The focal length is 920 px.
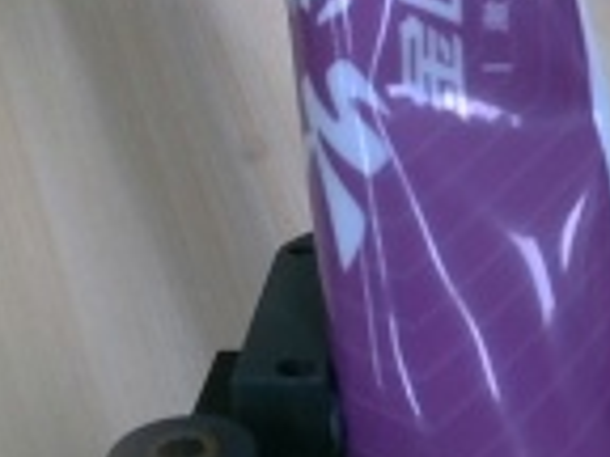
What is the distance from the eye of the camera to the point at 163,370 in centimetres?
17.0

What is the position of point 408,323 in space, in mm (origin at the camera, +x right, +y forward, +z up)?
(9, 75, -8)

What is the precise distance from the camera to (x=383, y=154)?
3.00 inches

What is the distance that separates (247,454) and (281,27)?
0.492 ft

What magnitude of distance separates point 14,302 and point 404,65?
0.397 ft

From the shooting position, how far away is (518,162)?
2.94 inches

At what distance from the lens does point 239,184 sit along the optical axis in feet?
0.615

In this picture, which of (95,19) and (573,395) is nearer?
(573,395)

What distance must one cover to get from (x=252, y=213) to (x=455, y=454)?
115 mm

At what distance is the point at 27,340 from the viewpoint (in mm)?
173

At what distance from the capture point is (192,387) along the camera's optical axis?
168mm

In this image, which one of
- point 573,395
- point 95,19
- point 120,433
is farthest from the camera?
point 95,19

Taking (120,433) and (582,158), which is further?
(120,433)

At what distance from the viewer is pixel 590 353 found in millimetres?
73

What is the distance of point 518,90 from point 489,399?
2.6cm

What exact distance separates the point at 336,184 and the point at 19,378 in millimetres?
110

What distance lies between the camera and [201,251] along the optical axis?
0.593ft

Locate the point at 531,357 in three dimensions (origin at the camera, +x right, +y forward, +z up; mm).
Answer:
(18, 73, -10)

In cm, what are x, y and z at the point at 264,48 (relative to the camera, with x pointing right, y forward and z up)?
(-0.8, 20.3, 3.9)

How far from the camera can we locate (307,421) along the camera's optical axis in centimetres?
7.5

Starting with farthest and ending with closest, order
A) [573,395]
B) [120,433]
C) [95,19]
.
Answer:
[95,19] → [120,433] → [573,395]

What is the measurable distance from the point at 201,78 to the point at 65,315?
0.058 meters
